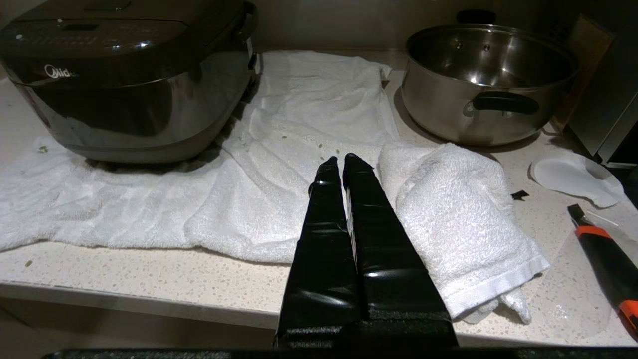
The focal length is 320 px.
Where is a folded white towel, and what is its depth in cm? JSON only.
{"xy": [463, 219], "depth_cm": 32.0}
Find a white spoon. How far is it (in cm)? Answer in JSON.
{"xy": [576, 176], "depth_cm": 45.3}
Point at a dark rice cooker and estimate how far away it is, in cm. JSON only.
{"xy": [124, 75], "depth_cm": 35.2}
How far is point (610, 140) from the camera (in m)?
0.44
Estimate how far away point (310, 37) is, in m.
0.72
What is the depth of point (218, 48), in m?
0.44
